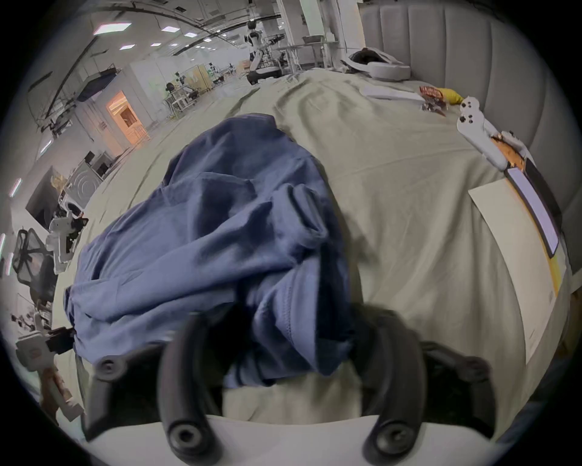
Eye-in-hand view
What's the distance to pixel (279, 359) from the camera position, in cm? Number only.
8.2

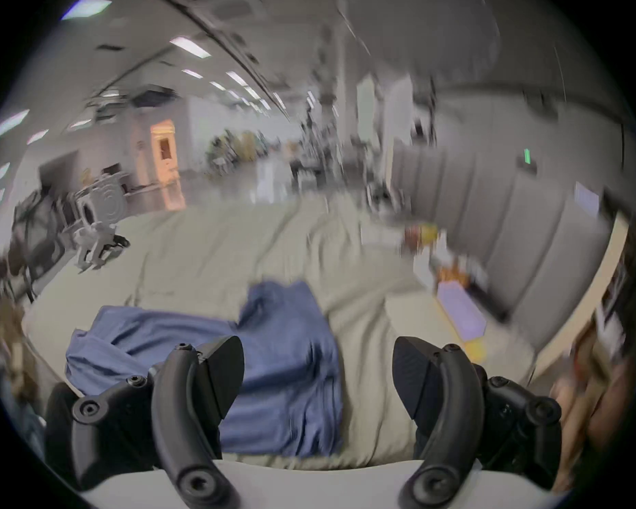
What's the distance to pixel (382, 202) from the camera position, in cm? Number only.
91.9

